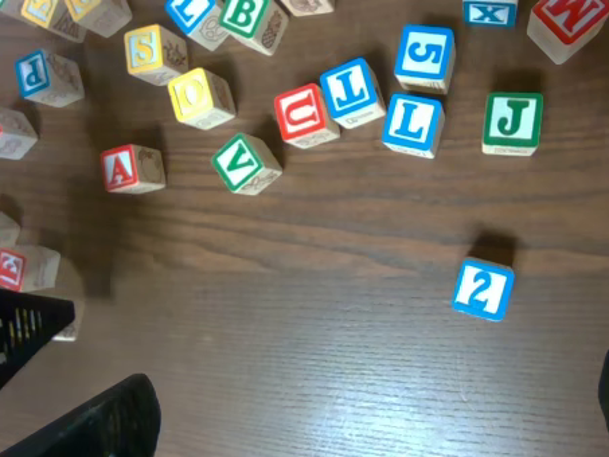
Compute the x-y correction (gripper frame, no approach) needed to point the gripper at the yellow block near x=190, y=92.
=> left 0.119 metres; up 0.040 metres
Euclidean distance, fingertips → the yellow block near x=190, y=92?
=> 0.268 metres
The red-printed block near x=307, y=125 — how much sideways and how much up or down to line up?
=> left 0.037 metres; up 0.023 metres
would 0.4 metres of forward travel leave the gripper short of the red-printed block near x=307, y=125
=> no
